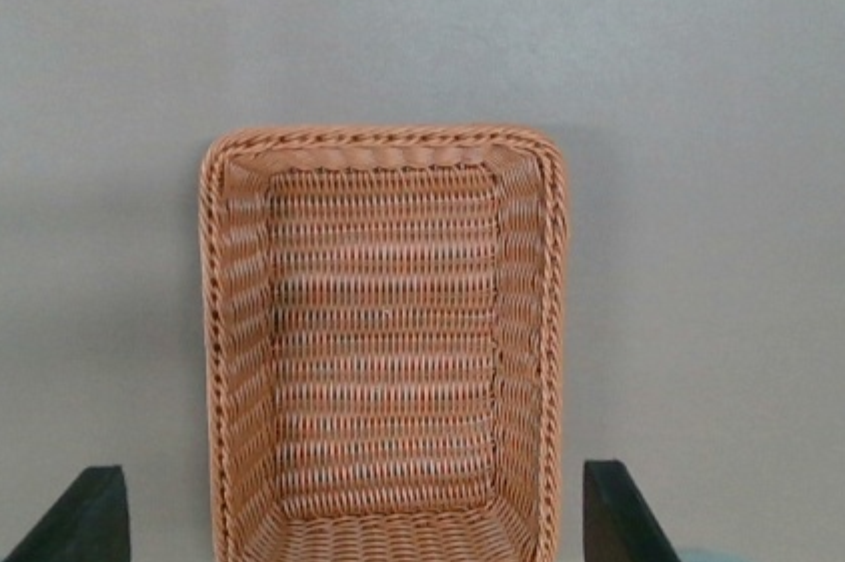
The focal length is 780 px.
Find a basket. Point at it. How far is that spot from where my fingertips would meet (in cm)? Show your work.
Where the fingertips would meet: pixel (356, 477), depth ~ 16.4 cm
Basket: pixel (233, 353), depth ~ 53.4 cm
Ahead = object depth - fingertip depth = 53.4 - 16.4 = 37.0 cm
Right of the fingertips ~ -10.9 cm
Down from the fingertips ~ 4.9 cm
Total distance = sqrt(ahead**2 + right**2 + down**2) = sqrt(37.0**2 + (-10.9)**2 + 4.9**2) = 38.9 cm
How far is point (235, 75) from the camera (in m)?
0.55
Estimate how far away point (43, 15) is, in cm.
54.4
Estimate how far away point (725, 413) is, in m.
0.59
